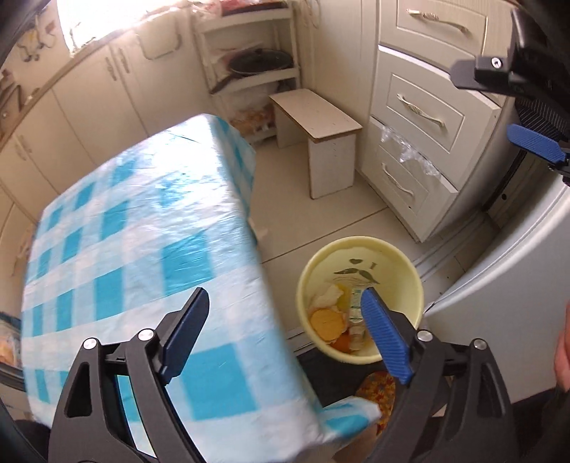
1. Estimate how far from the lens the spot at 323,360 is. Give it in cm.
47.7 cm.
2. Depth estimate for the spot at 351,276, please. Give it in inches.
19.3 in.
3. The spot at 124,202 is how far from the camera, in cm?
25.3 cm.
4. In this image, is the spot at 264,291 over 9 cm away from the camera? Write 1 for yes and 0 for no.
1
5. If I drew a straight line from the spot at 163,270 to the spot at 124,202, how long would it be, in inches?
6.0 in.
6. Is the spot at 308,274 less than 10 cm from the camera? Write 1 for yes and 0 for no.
0
